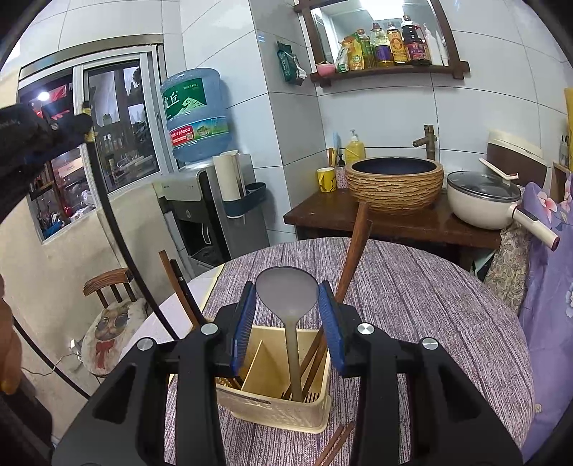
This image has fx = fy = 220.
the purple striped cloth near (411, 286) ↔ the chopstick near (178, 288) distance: 40.8 centimeters
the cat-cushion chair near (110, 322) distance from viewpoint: 54.1 centimeters
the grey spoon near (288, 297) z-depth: 12.0 centimeters
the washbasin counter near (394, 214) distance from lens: 66.8 centimeters
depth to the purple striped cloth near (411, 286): 38.3 centimeters
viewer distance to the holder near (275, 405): 13.1 centimeters
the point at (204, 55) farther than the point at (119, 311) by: 14.5 centimeters
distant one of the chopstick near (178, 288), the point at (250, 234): The point at (250, 234)
